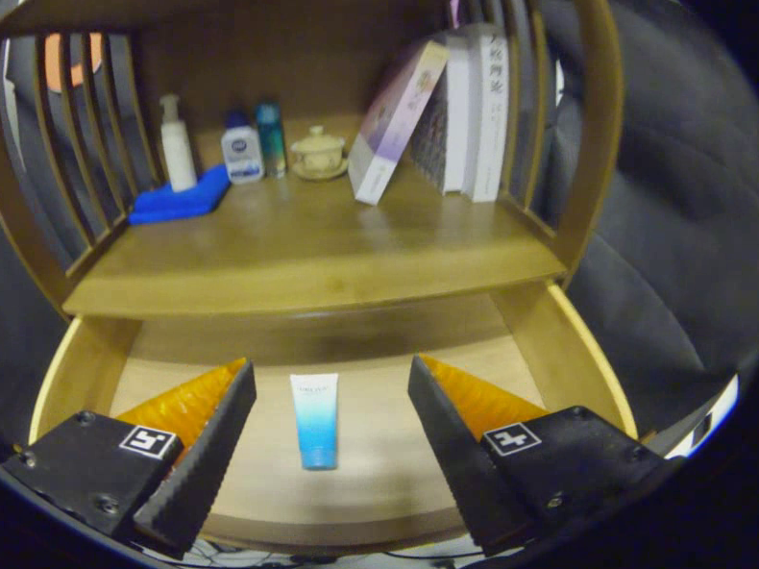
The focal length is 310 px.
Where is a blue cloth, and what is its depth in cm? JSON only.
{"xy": [181, 200], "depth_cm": 41.8}
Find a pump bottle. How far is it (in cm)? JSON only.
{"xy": [177, 145], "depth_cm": 46.2}
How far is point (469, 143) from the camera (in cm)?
35.3
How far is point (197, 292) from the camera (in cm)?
26.9
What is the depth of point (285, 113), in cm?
49.0
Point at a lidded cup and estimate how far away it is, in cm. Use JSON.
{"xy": [318, 152], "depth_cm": 44.7}
